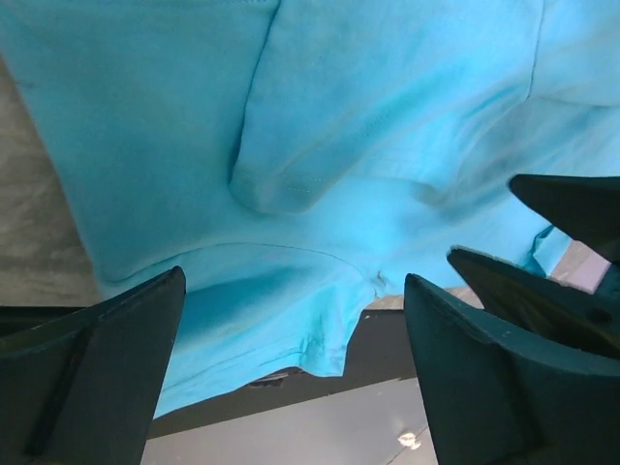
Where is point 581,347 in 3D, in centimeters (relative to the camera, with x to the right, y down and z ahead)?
(12.5, 5.1, 17.1)

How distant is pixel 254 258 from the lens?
0.214 meters

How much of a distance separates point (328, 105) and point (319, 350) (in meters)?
0.191

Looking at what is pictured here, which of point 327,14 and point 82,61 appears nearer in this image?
point 82,61

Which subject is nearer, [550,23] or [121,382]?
[121,382]

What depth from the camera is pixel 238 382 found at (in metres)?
0.277

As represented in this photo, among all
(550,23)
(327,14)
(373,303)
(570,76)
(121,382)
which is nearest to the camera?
(121,382)

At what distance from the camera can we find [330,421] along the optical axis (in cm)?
47.3

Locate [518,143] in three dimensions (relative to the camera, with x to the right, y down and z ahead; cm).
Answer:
(16.1, -7.0, 28.8)

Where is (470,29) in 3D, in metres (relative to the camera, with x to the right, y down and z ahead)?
(0.079, -0.101, 0.184)

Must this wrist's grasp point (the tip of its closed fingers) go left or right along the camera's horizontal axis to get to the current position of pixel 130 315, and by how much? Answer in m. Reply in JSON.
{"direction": "left", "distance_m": 0.043}

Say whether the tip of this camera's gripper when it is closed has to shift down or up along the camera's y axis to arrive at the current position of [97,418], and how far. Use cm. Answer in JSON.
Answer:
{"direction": "down", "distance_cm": 2.6}

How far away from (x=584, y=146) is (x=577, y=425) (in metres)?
0.387

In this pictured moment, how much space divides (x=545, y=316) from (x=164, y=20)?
0.657ft

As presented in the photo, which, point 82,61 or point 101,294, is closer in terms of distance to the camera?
point 82,61

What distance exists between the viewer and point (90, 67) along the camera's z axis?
11.9 centimetres

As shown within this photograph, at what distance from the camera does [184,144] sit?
0.151 m

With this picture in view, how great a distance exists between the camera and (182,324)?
0.205 m

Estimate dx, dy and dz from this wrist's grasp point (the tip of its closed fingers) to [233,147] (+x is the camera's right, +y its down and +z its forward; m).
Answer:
(-0.026, -0.055, 0.013)

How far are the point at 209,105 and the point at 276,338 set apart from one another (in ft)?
0.590

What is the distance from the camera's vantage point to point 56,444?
7.6 cm

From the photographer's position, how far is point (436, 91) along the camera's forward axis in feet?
0.652

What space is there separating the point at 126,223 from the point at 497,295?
0.181m

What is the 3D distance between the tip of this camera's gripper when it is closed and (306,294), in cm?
11.2

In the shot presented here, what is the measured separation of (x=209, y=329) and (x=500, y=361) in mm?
171

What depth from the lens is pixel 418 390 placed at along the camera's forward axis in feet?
2.024

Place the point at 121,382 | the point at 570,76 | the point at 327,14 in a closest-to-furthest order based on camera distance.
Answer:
the point at 121,382, the point at 327,14, the point at 570,76
